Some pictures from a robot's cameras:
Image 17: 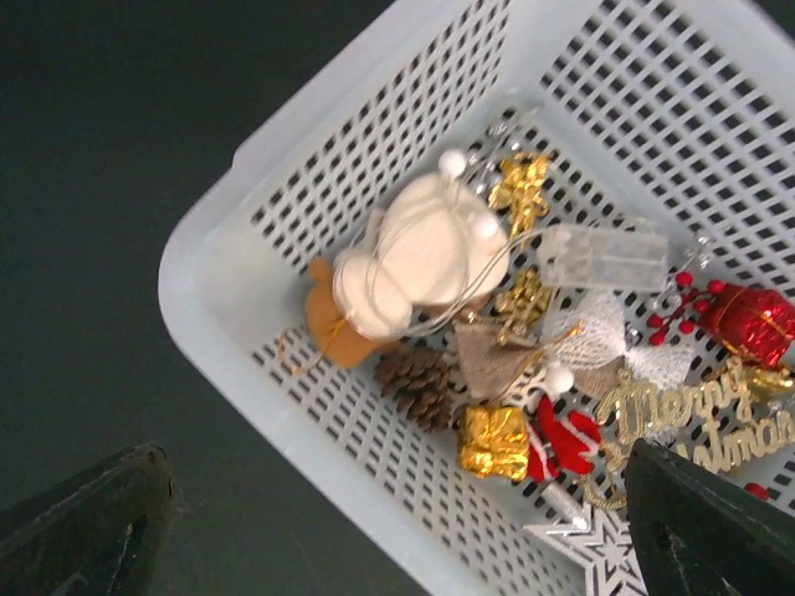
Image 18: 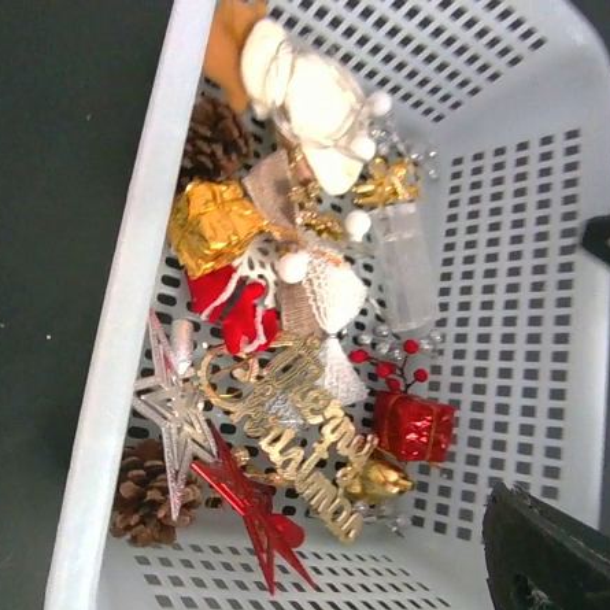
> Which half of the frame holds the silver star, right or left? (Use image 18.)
left
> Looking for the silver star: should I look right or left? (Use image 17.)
right
